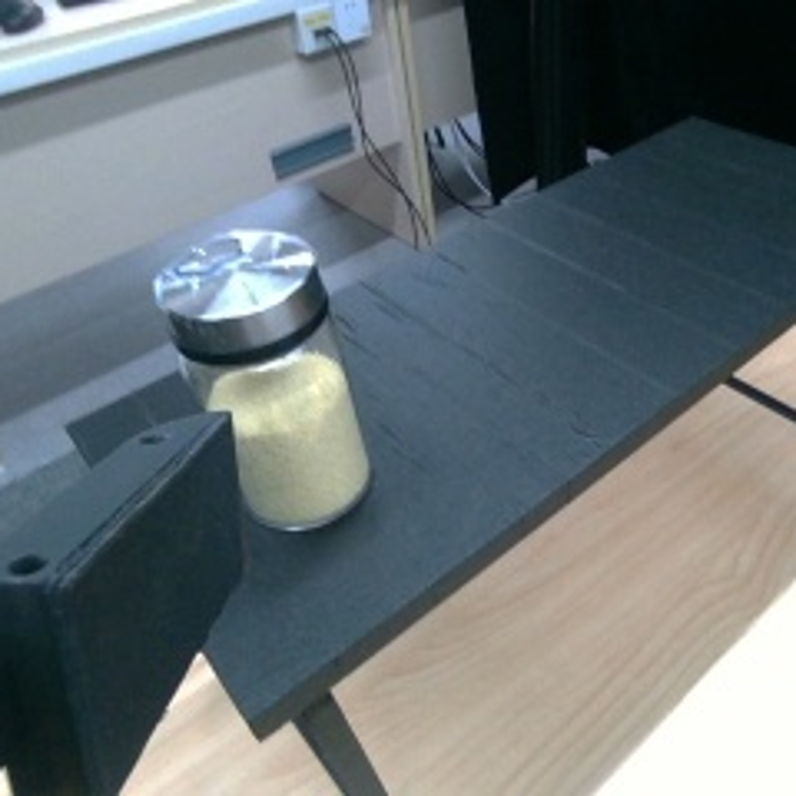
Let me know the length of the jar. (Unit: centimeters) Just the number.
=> 10.4
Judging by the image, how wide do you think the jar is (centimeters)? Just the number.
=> 4.5
